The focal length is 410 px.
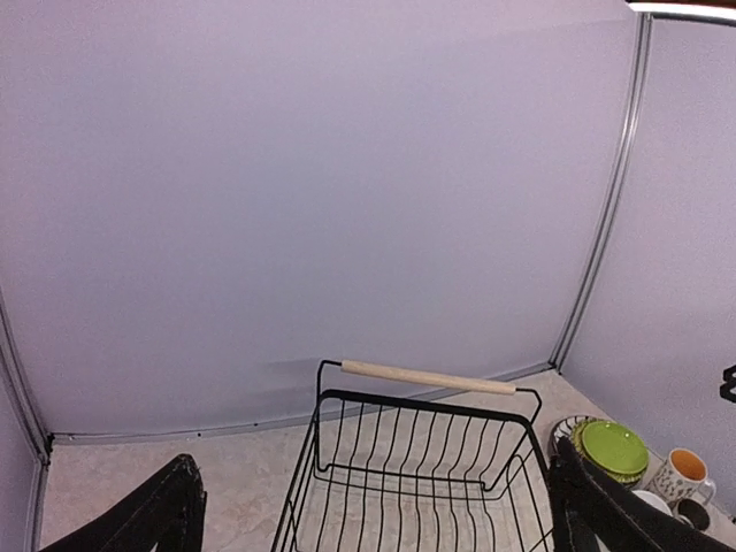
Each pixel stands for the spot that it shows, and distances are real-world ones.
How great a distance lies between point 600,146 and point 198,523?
3.124 feet

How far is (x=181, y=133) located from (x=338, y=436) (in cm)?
52.6

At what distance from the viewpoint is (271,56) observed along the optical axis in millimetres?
437

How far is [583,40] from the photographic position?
0.630 meters

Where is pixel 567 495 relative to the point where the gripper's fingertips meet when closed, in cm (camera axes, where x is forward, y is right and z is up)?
(-1.3, 4.7, -0.2)

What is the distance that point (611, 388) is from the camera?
87.2cm

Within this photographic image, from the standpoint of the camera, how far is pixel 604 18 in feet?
2.065

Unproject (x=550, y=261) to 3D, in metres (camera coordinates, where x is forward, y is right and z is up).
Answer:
(0.837, 0.399, 0.034)

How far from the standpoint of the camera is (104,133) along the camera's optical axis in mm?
382

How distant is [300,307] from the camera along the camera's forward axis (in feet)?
1.982

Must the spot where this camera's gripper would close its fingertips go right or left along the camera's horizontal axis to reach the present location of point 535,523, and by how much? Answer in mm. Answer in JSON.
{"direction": "right", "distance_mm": 260}

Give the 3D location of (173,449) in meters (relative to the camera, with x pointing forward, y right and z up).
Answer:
(0.559, -0.314, -0.275)

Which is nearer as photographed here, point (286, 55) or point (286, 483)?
point (286, 55)

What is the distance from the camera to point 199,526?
8.9 cm

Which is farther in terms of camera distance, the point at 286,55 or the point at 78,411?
the point at 78,411

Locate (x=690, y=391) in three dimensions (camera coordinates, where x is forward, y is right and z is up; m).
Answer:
(0.670, 0.703, -0.251)

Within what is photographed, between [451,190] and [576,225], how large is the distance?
39.3 centimetres

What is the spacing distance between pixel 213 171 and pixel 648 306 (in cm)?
91.6

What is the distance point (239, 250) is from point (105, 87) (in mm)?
275

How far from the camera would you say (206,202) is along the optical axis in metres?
0.478

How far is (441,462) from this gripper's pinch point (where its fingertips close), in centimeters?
61.6

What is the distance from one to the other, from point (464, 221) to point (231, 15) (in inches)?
18.96

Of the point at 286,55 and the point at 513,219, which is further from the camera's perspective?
the point at 513,219

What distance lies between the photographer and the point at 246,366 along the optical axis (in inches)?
23.77

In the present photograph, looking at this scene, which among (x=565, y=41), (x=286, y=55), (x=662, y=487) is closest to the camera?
(x=286, y=55)

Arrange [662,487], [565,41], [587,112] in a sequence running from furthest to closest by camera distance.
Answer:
[587,112]
[565,41]
[662,487]

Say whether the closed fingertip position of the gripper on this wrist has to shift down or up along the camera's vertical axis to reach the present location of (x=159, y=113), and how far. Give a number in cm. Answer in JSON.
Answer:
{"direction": "up", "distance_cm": 24.2}
